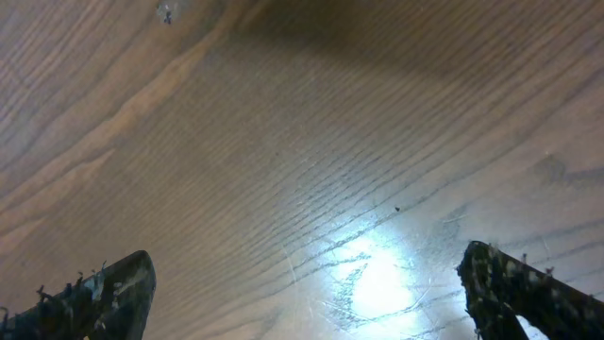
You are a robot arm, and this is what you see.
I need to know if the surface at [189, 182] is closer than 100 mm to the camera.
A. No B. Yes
A.
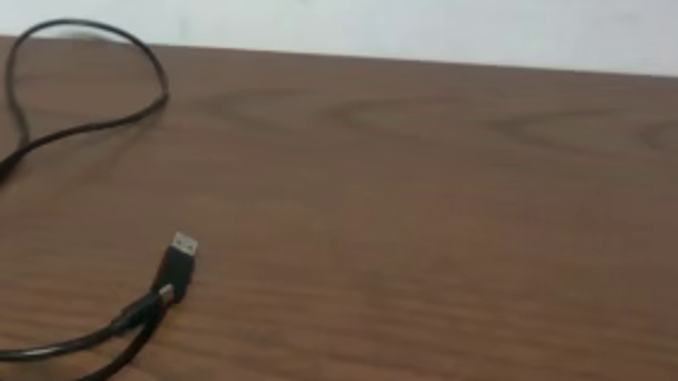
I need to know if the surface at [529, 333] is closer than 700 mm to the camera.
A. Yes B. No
A.
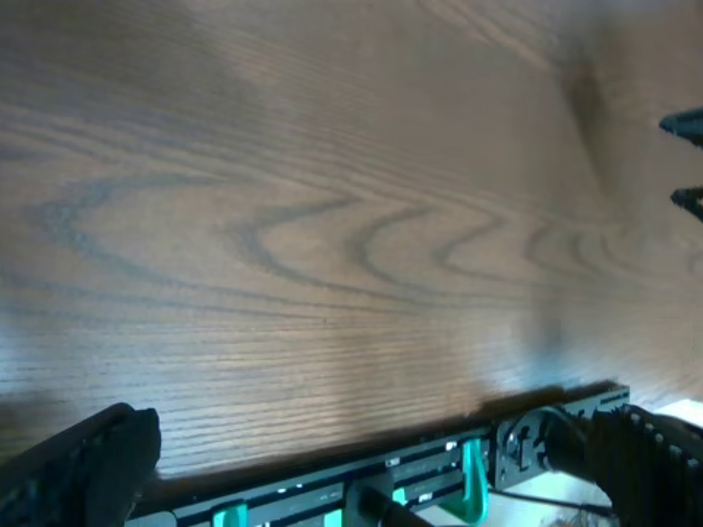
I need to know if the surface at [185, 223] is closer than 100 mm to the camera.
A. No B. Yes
A.
